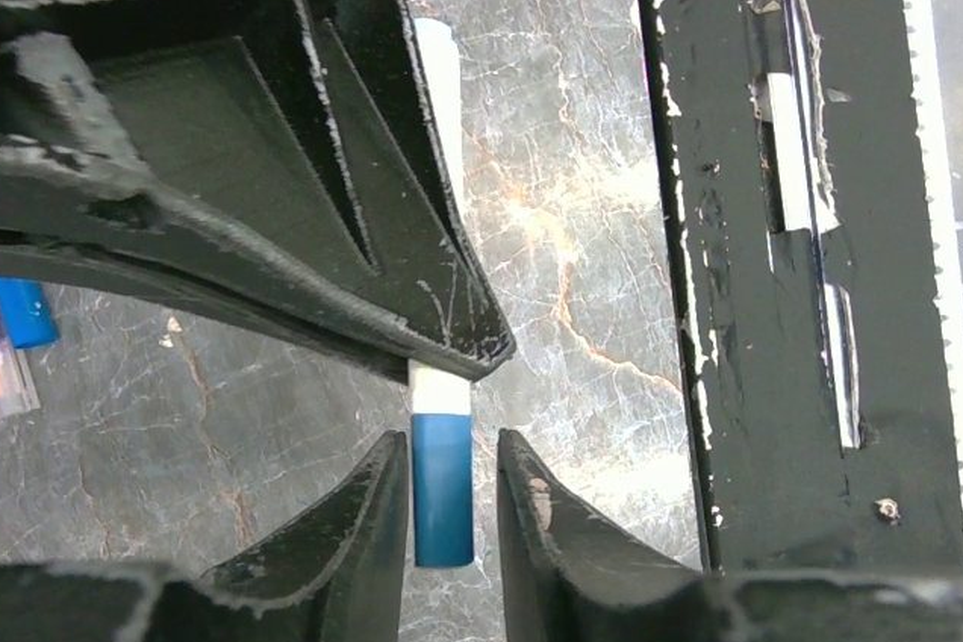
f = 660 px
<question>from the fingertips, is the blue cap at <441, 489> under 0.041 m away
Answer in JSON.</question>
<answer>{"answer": true}</answer>
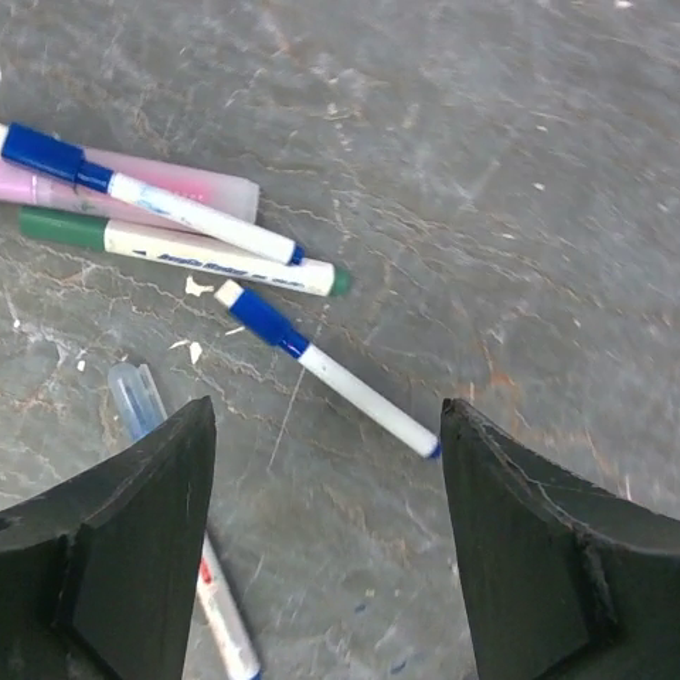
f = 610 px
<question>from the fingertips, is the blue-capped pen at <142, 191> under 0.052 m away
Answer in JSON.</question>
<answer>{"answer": false}</answer>
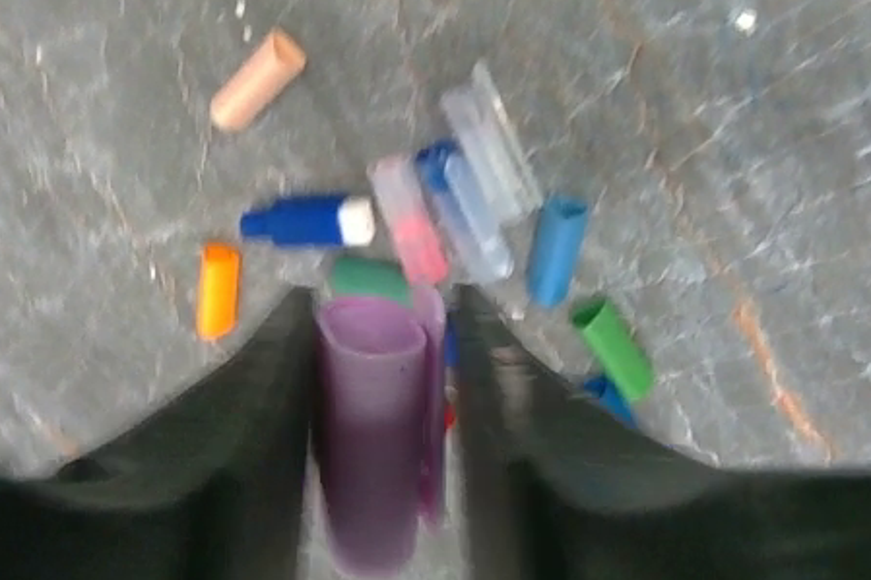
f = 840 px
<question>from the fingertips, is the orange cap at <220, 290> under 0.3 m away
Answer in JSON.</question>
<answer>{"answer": true}</answer>
